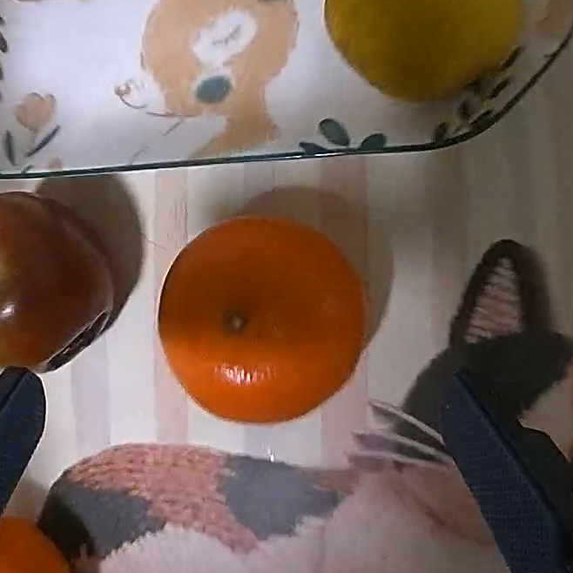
<question>Scanning the image like a line of Arabic text, which would you come to first, the orange at (260, 316) or the reddish-brown apple at (23, 277)?
1: the orange
2: the reddish-brown apple</question>
<answer>1: the orange</answer>
<question>If the orange at (260, 316) were exchanged with the reddish-brown apple at (23, 277), would the orange at (260, 316) have to travel leftward in the camera's view?
1: no
2: yes</question>
<answer>2: yes</answer>
